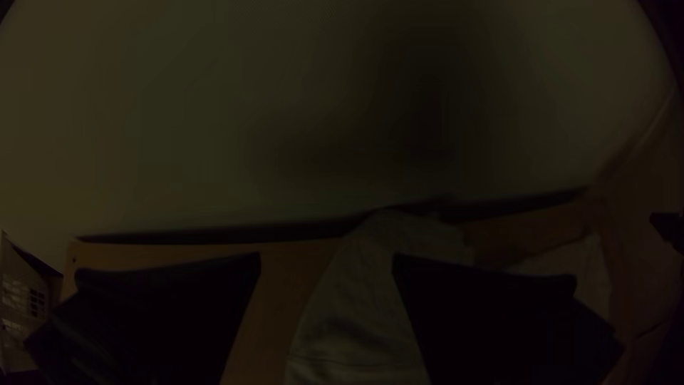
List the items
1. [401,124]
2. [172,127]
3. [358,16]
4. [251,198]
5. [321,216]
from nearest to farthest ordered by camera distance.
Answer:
[358,16]
[172,127]
[401,124]
[251,198]
[321,216]

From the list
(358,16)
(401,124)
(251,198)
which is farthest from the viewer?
(251,198)

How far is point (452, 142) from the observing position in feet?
0.733

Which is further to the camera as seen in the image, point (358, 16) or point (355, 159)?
point (355, 159)

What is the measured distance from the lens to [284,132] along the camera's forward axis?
0.622 ft

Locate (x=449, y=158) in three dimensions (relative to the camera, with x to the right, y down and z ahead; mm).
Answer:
(134, -40, 242)

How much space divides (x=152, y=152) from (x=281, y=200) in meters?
0.140

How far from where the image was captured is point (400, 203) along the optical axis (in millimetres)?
298

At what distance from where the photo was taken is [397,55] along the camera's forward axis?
15.0 centimetres

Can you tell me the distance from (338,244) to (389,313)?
3.75 inches

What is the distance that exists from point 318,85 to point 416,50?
3.02 inches

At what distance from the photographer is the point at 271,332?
0.692 ft

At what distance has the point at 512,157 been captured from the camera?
10.09 inches

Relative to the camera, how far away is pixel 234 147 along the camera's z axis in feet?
0.632

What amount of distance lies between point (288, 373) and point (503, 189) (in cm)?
38.3

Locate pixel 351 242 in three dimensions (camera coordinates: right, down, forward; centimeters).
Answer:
(2.8, 5.3, 27.4)

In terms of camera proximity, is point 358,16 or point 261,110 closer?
point 358,16

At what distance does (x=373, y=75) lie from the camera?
162mm

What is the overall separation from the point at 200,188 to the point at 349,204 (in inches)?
6.34

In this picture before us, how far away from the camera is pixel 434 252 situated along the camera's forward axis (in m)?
0.270

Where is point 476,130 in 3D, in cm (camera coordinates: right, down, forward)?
(15.4, -6.6, 21.4)

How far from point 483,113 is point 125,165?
13.96 inches

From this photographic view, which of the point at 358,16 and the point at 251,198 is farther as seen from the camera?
the point at 251,198
